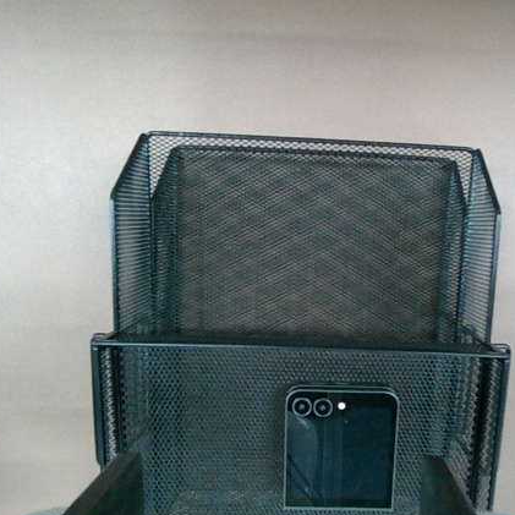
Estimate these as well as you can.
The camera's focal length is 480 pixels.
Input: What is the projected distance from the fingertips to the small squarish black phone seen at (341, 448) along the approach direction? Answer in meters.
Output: 0.132 m.
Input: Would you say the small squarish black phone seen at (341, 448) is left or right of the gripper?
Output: Right.
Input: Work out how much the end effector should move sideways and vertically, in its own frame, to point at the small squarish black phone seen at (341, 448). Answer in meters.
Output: Right: 0.028 m and down: 0.053 m.
